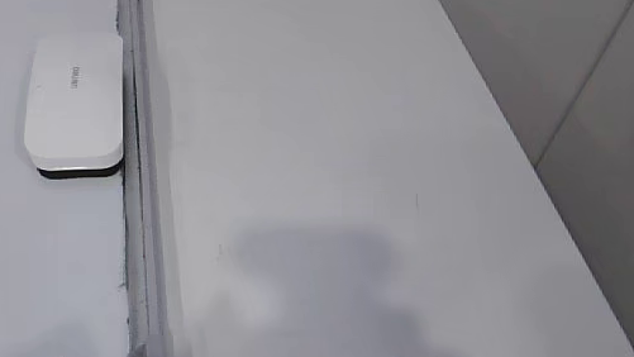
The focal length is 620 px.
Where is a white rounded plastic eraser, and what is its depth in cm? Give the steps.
Location: (72, 124)
Edges: (27, 103), (122, 103)
Span in pixels = 122 - 27 = 95 px
Physical span ≈ 6.2 cm
Distance from the camera = focal length · physical span / span in pixels = 620 · 6.2 / 95 = 40.5 cm
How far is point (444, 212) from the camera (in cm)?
41.6
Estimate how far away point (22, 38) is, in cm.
49.9
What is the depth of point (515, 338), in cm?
36.0
